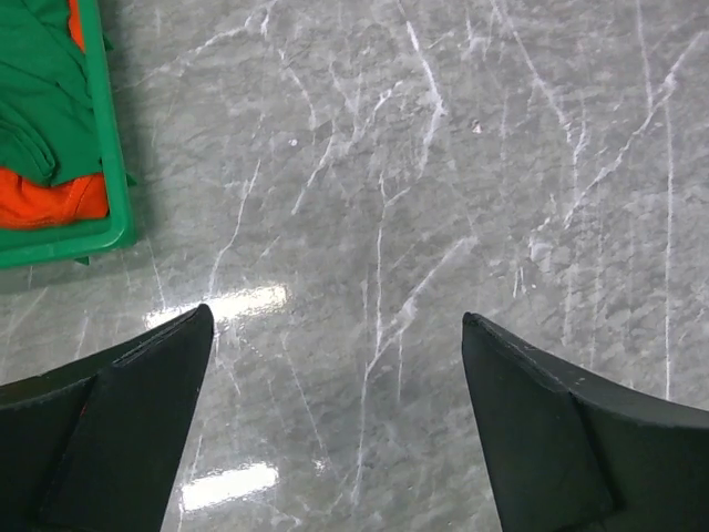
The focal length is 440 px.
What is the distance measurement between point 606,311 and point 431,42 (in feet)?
1.02

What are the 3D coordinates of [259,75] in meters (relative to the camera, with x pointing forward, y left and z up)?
(0.396, 0.085, 0.177)

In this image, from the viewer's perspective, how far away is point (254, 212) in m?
0.38

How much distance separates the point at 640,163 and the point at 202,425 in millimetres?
483

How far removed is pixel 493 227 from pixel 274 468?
283 mm

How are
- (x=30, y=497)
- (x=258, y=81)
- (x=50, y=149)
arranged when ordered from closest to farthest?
1. (x=30, y=497)
2. (x=50, y=149)
3. (x=258, y=81)

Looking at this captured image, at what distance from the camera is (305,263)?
0.37 meters

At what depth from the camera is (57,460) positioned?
0.07 meters

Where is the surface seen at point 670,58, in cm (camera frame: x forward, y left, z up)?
(46.4, -34.4, 22.8)

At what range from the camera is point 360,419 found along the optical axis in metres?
0.36

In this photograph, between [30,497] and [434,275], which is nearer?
[30,497]

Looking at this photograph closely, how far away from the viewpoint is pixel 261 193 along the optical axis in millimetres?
378

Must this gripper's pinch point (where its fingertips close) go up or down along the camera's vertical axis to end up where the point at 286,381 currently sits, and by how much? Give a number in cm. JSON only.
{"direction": "down", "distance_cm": 7.5}

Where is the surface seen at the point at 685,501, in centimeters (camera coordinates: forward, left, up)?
(5.3, -4.1, -2.9)

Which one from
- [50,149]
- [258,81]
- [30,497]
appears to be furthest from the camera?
[258,81]

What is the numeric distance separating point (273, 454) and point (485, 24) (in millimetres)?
455

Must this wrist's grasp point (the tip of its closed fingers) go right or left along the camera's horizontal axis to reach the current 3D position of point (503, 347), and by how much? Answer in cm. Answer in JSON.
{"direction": "right", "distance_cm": 4.4}

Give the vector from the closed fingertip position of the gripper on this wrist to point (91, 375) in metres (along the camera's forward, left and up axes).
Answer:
(-0.062, 0.047, -0.004)

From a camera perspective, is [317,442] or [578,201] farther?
[578,201]

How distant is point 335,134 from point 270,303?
16.4 cm

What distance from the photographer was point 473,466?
36.6 cm

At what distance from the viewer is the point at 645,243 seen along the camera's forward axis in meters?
0.42

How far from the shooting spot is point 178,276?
1.174 ft

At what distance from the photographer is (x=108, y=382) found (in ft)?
0.28

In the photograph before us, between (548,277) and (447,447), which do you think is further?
(548,277)

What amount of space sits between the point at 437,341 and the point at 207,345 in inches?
10.45

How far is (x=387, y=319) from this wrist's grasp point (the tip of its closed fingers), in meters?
0.23
